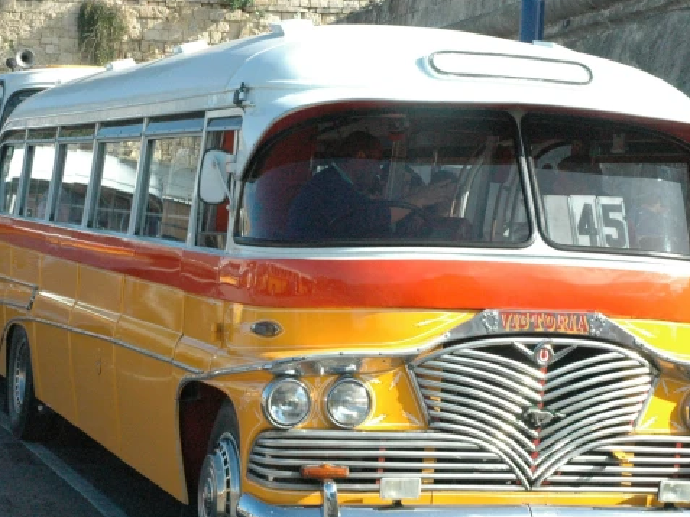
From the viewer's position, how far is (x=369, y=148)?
6663 millimetres

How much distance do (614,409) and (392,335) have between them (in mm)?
912

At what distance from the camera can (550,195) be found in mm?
6777

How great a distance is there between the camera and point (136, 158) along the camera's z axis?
841 centimetres

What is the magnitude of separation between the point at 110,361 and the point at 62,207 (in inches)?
67.6

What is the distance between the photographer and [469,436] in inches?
248

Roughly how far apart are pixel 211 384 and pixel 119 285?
183 centimetres

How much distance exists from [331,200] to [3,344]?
226 inches

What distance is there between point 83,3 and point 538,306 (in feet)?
162

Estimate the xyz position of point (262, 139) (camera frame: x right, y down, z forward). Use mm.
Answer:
(-332, -480, 6724)

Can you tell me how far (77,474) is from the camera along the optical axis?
392 inches

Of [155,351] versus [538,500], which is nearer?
[538,500]

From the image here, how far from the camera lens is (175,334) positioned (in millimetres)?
7498

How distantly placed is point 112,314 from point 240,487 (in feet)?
7.83

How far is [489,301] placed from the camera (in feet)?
21.3

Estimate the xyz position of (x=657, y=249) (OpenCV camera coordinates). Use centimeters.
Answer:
(129, -4, 692)

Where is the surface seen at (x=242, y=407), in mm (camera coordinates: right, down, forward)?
(-398, 580, 6460)

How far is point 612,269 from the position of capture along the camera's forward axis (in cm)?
668

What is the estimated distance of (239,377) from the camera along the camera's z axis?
6.53 metres

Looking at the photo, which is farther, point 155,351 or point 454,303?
point 155,351
